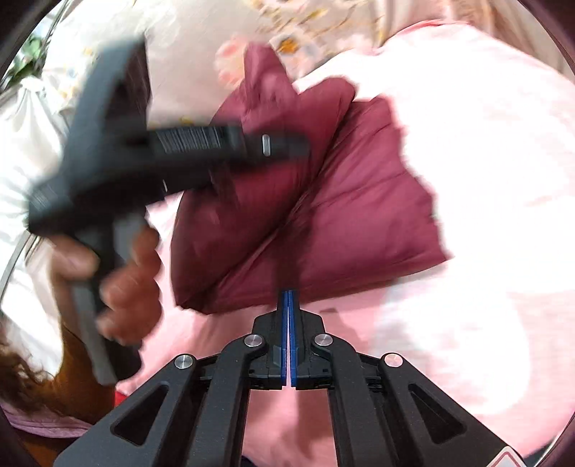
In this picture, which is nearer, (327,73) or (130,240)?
(130,240)

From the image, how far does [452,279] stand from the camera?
123 mm

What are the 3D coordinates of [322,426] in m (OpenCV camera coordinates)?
(0.023, 0.126, 0.111)

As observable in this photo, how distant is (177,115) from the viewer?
710 mm

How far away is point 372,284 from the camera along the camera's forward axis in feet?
0.528

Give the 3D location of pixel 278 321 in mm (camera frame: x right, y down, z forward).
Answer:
(-5, 35, 93)

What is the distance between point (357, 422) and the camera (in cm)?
4.1

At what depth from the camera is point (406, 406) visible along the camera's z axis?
0.044 meters

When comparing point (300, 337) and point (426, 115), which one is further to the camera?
point (426, 115)

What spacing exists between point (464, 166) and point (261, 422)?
29.3cm

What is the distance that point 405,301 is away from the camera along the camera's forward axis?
0.138 m

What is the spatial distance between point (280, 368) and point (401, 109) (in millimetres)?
358

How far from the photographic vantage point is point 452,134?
0.603 feet

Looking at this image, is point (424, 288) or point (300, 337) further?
point (424, 288)

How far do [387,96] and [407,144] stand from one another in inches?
6.82

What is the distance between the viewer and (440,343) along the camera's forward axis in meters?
0.105
